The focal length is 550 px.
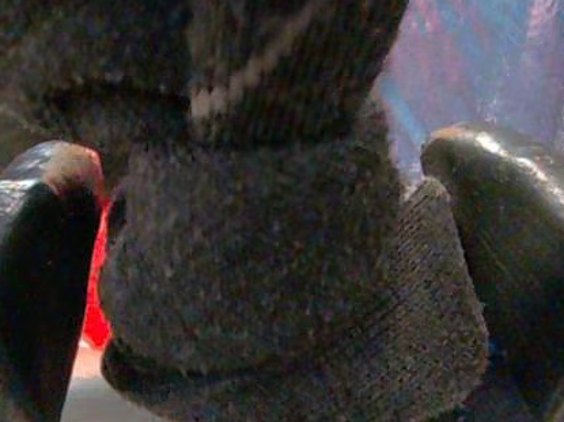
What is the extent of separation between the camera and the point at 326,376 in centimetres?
7.1

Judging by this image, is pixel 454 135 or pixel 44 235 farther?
pixel 454 135

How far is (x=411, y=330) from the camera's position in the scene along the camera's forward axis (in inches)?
2.95

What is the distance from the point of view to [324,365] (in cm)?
7.1

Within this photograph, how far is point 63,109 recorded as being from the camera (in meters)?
0.06

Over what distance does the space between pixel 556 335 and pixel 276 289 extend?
0.114 ft

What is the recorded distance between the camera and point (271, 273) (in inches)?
2.44

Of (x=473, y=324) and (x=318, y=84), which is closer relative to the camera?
(x=318, y=84)

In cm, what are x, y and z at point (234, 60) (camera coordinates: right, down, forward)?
(-0.5, -1.5, 5.3)

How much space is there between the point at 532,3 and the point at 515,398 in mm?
161

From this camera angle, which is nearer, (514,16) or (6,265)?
(6,265)

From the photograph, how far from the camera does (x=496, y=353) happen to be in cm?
8.0

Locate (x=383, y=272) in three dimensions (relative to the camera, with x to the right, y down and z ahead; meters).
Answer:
(0.013, 0.008, 0.074)

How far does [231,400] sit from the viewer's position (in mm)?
69

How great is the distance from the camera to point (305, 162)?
0.186 ft

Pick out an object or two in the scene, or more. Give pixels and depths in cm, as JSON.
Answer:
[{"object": "dark knitted garment", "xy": [276, 254], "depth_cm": 6.1}]

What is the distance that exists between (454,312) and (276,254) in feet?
0.10
